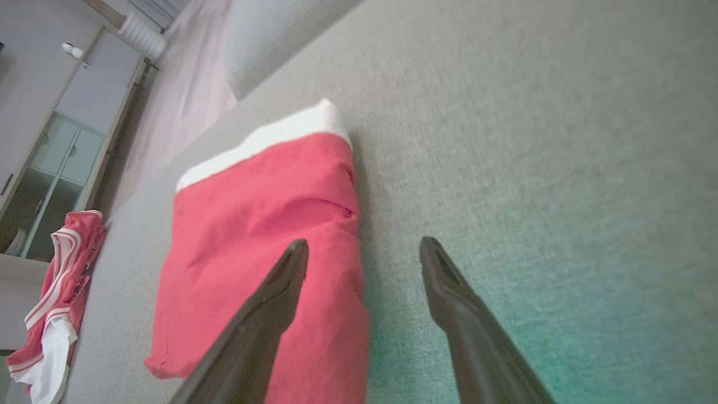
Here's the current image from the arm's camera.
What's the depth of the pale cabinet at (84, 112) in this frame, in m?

Roughly 1.872 m

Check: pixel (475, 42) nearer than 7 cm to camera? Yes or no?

No

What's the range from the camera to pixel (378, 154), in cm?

Roughly 17.4 cm

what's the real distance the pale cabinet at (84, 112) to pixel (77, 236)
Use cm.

Roughly 221.1 cm

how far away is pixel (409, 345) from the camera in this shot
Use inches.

Roughly 5.2 in

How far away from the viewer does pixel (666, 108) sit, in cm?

Roughly 10.6 cm

